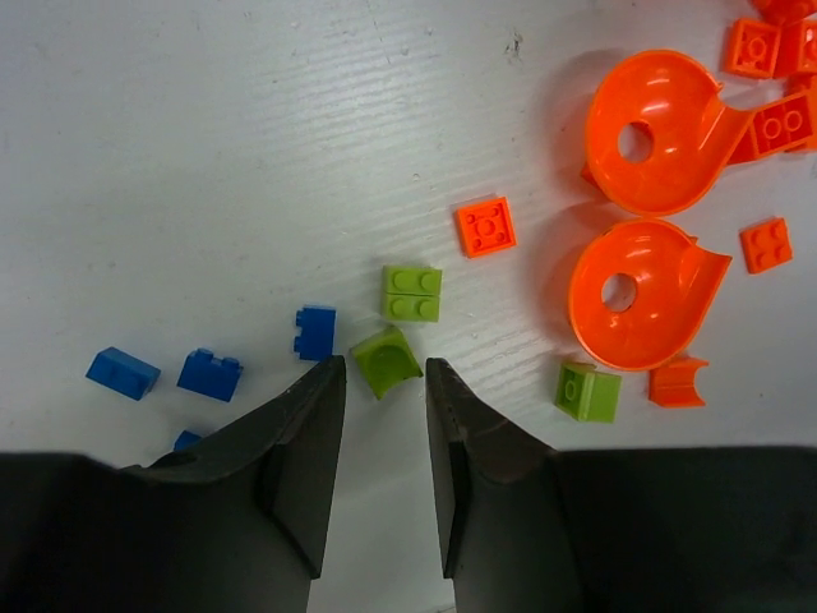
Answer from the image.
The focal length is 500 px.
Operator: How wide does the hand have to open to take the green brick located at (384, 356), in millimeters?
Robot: 16
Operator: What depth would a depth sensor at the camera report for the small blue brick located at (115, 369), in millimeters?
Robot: 139
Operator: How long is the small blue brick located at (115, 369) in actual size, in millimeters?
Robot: 17
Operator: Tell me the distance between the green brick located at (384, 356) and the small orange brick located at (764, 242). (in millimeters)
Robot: 140
